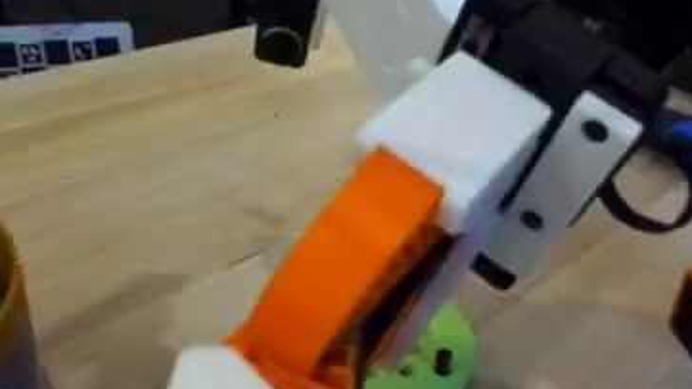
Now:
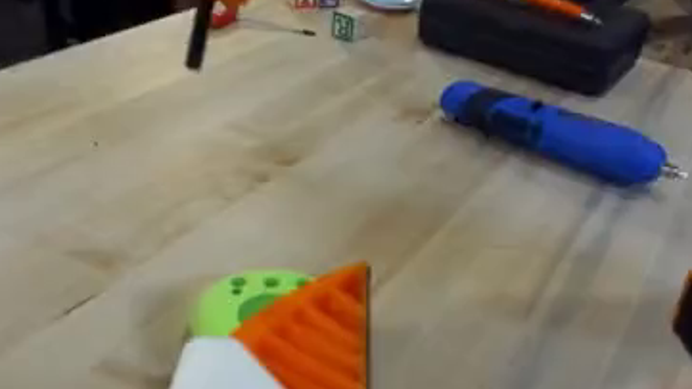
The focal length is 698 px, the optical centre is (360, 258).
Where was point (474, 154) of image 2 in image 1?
[646, 174]
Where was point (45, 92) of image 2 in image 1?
[237, 61]
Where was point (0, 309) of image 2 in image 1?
[180, 250]
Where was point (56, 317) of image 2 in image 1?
[227, 265]
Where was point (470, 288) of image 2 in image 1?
[624, 306]
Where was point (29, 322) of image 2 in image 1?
[203, 266]
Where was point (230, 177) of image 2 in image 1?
hidden
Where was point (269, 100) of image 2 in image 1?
hidden
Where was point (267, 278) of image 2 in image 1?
hidden
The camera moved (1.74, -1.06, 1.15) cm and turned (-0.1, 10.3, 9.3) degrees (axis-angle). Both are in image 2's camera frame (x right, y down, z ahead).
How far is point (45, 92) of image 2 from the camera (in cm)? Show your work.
Match in image 1: (237, 61)
Lens distortion: small
With the camera's turn undone = (237, 61) rotated by (0.1, -10.3, -9.3) degrees = (69, 83)
Shift in x = 69 − 45 = 24 px
Pixels from centre = 69 − 360 = -291 px
Depth = (focal length × move right − pixels from centre × move ahead) / shift = (698 × 1.74 − (-291) × 1.15) / 24 = (1214.52 − (-334.65)) / 24 = 1549.17 / 24 = 64.5 cm
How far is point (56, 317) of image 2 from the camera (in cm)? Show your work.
Match in image 1: (227, 265)
Lens distortion: small
With the camera's turn undone = (227, 265) rotated by (0.1, -10.3, -9.3) degrees = (94, 297)
Shift in x = 94 − 56 = 38 px
Pixels from centre = 94 − 360 = -266 px
Depth = (focal length × move right − pixels from centre × move ahead) / shift = (698 × 1.74 − (-266) × 1.15) / 38 = (1214.52 − (-305.9)) / 38 = 1520.42 / 38 = 40.0 cm
